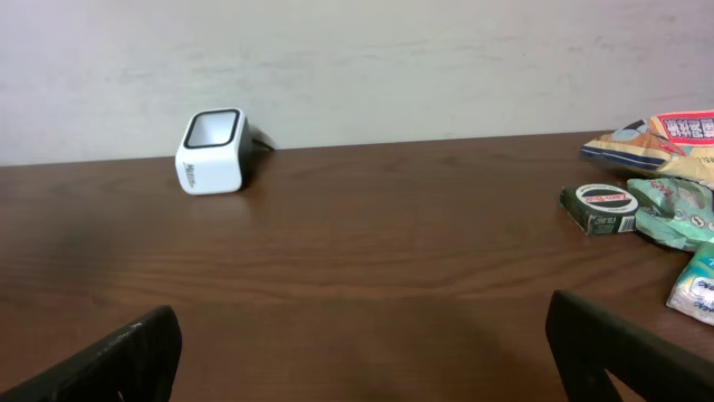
Q: teleop check: sideways distance from claw to the teal packet located at x=690, y=299? In inches, please.
A: 10.1 inches right
Q: Can you confirm the small dark green box located at x=600, y=206 lies to the right of the end effector? Return a boolean.
A: true
Q: How far is the small dark green box located at x=600, y=206 from where the picture was taken? In inches, please.
A: 14.7 inches
Q: Estimate how much forward motion is left before the fingertips draw level with the pale green wipes packet located at x=675, y=216. In inches, please.
A: 9.1 inches
Q: How far to the side of the end effector does the pale green wipes packet located at x=675, y=216 lie? In inches, please.
A: 11.9 inches right
Q: How far forward, along the gripper's axis, is the teal packet located at x=690, y=299 from the tips of the jaws? In inches, please.
A: 5.9 inches
